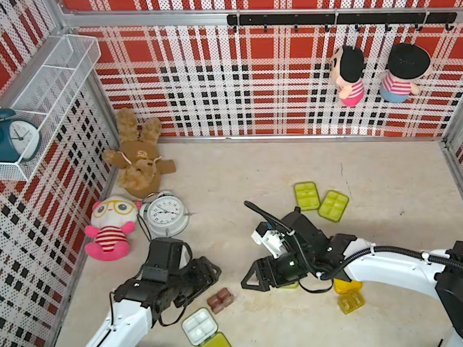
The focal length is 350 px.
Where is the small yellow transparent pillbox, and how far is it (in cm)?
(348, 303), 85.1 cm
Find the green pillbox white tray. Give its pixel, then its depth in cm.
(332, 207), 103.3 cm
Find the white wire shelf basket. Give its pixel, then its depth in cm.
(42, 103), 78.9 cm
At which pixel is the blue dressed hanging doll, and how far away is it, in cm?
(407, 62), 93.9 cm
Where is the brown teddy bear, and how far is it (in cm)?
(138, 159), 104.3 cm
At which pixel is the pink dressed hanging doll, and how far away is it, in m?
(348, 66), 0.990 m
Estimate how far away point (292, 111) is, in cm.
122.0
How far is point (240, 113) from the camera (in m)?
1.221
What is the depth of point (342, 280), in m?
0.634
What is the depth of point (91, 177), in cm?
109.5
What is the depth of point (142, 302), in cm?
57.3
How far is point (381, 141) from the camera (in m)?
1.279
